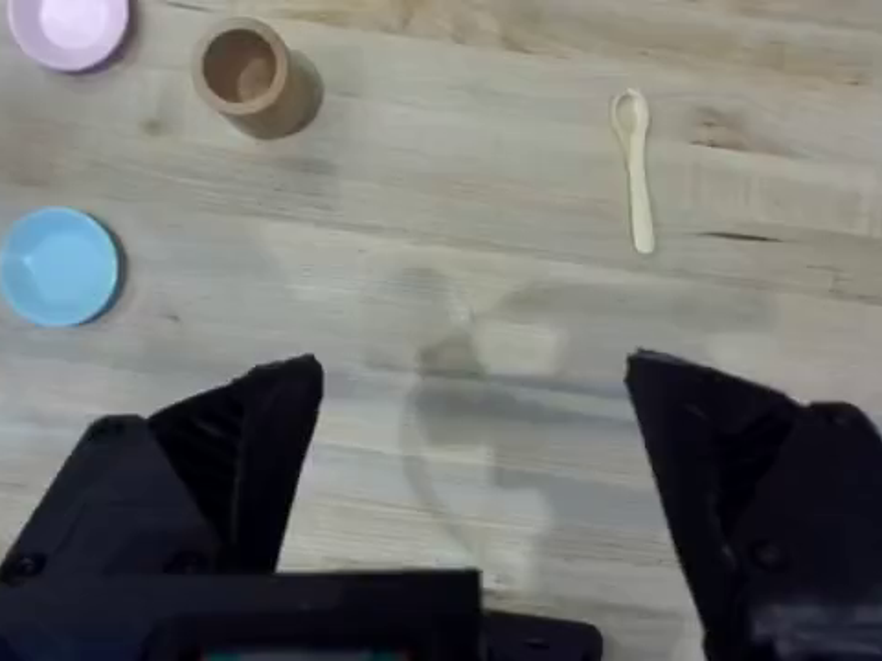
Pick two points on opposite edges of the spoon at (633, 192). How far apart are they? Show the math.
Physical size ≈ 11.0 cm
Edge pixels: (629, 88), (636, 250)
Size in pixels = √((636 - 629)² + (250 - 88)²) = 162 px
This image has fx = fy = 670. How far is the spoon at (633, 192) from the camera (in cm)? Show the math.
Depth = focal length × physical size / size in pixels = 670 × 11.0 / 162 = 45.5 cm
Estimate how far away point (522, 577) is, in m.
0.464
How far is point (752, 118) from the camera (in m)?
0.460
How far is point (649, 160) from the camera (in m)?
0.459
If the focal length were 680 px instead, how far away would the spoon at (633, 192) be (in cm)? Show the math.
Depth = focal length × physical size / size in pixels = 680 × 11.0 / 162 = 46.2 cm
